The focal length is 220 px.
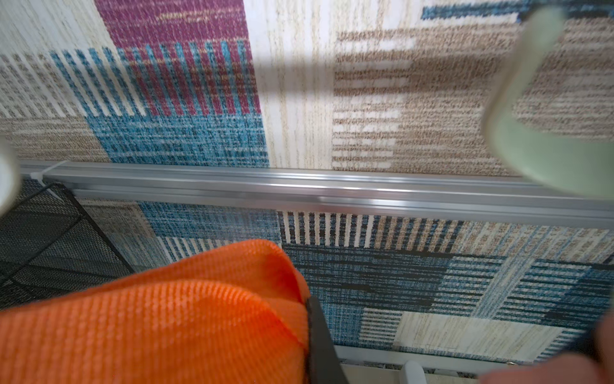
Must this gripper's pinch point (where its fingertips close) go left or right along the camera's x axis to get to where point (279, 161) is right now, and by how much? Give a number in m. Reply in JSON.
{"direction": "left", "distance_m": 0.030}

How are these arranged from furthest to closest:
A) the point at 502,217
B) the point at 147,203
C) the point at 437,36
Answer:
the point at 147,203 → the point at 502,217 → the point at 437,36

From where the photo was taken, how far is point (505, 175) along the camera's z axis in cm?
24.3

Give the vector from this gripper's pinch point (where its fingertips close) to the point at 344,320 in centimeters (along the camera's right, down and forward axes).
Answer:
(8.2, 19.6, 34.0)

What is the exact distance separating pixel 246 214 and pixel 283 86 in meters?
0.184

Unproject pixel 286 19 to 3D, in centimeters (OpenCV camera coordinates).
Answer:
(-1.4, -13.3, 18.1)

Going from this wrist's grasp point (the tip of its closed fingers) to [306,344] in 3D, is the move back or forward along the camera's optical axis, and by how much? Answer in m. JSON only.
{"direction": "back", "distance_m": 0.025}

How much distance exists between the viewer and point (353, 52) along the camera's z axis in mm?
189

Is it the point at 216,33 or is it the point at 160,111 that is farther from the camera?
the point at 160,111

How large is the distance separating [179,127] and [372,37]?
218 millimetres

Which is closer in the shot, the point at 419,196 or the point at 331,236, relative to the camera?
the point at 419,196

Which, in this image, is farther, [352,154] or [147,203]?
[147,203]

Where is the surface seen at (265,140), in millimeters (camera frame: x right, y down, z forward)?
(-44, -53, 249)

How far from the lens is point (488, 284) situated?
0.338 metres

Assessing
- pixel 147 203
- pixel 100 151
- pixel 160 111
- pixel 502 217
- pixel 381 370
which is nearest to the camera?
pixel 502 217

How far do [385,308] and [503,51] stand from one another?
38.4cm

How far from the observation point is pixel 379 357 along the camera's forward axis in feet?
1.417

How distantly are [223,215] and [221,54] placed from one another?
207mm

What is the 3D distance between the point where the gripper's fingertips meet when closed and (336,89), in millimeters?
184

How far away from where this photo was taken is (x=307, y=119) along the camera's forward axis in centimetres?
22.9

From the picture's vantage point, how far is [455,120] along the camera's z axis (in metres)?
0.214

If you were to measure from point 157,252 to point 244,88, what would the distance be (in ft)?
1.114

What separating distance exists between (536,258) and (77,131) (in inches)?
24.71

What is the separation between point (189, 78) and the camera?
0.710 feet

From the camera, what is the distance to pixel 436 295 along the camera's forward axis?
365mm

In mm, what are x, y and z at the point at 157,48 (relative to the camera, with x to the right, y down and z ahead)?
(-138, -124, 203)

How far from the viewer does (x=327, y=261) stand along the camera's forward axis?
35.5 centimetres
